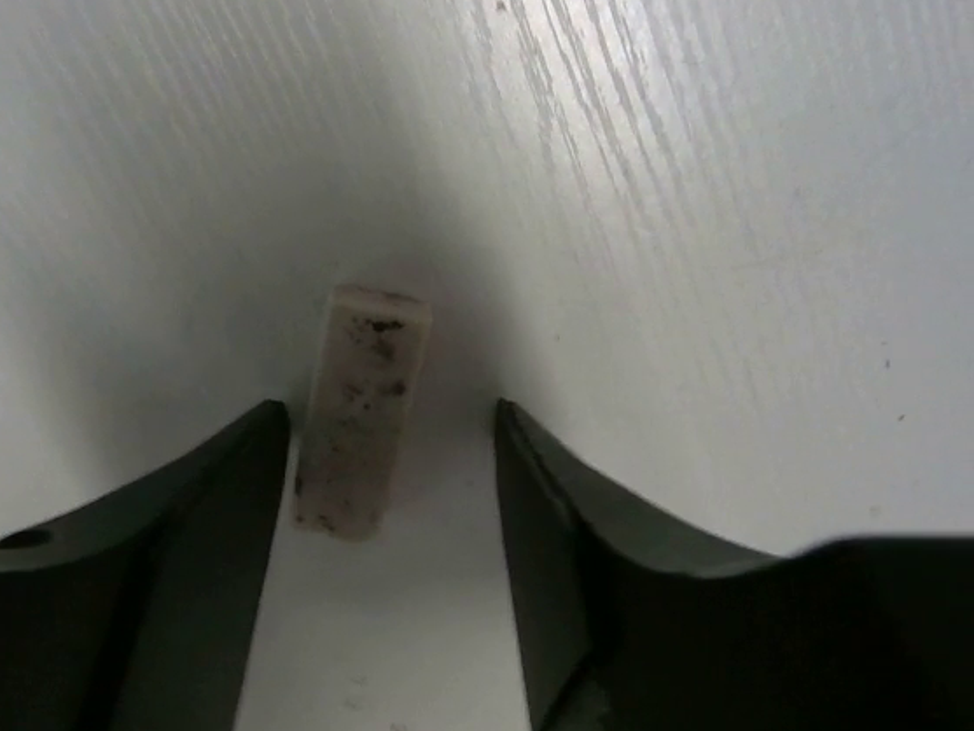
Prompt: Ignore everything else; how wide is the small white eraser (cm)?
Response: It measures about 1.8 cm.

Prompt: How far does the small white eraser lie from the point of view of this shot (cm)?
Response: Maybe 12.7 cm.

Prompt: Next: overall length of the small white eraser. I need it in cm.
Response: About 5.1 cm.

